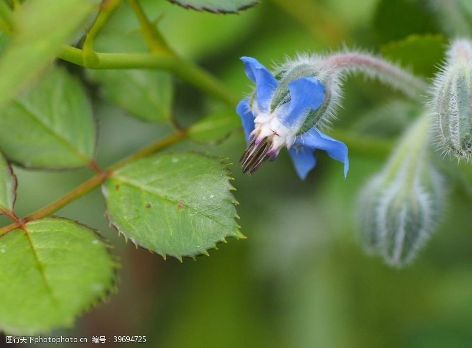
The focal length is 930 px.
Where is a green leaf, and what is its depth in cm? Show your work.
Pixel: (172, 203)
Edges: (104, 194), (235, 212)
Apparent size = √((235 − 104)² + (212 − 194)²) = 132 px
Real size ≈ 1.9 cm
Depth = focal length × real size / apparent size = 930 × 1.9 / 132 = 13.4 cm
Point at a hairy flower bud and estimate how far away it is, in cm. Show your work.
Pixel: (402, 200)
Edges: (386, 261), (425, 117)
Apparent size = √((425 − 386)² + (261 − 117)²) = 149 px
Real size ≈ 2.8 cm
Depth = focal length × real size / apparent size = 930 × 2.8 / 149 = 17.5 cm
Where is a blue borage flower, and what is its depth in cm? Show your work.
Pixel: (284, 121)
Edges: (241, 58), (345, 176)
Apparent size = √((345 − 241)² + (176 − 58)²) = 157 px
Real size ≈ 2.3 cm
Depth = focal length × real size / apparent size = 930 × 2.3 / 157 = 13.6 cm
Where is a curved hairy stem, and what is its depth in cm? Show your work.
Pixel: (379, 72)
Edges: (330, 55), (427, 88)
Apparent size = √((427 − 330)² + (88 − 55)²) = 102 px
Real size ≈ 1.7 cm
Depth = focal length × real size / apparent size = 930 × 1.7 / 102 = 15.5 cm
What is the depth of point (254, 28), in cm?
23.0
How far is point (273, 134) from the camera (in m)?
0.14
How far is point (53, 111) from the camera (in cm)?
15.5
